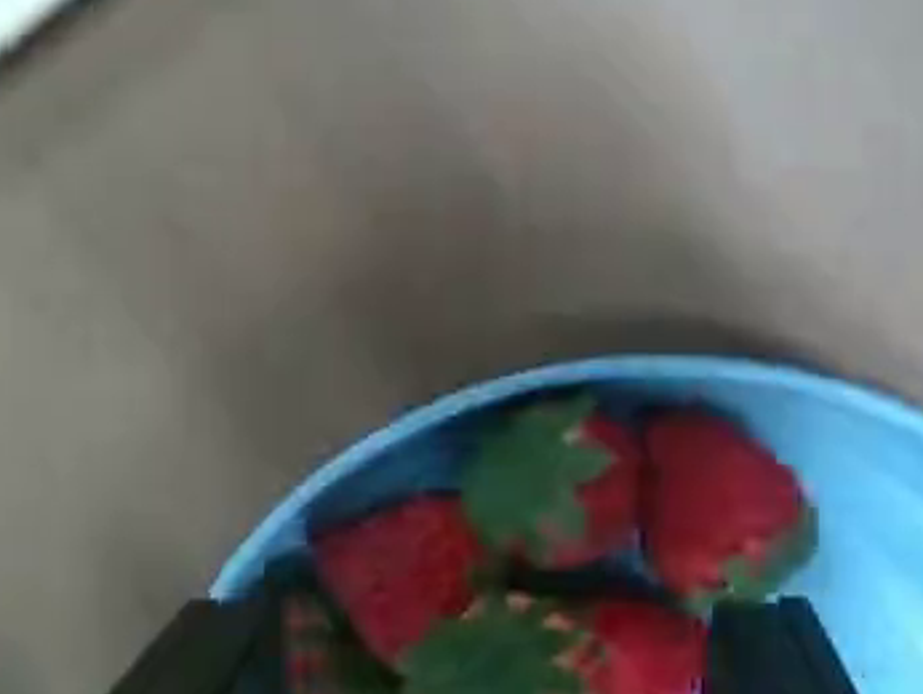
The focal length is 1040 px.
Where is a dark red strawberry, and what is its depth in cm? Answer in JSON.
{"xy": [398, 567], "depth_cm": 18.2}
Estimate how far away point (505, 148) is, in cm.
19.5
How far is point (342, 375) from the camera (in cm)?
20.5
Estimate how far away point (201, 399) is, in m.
0.207
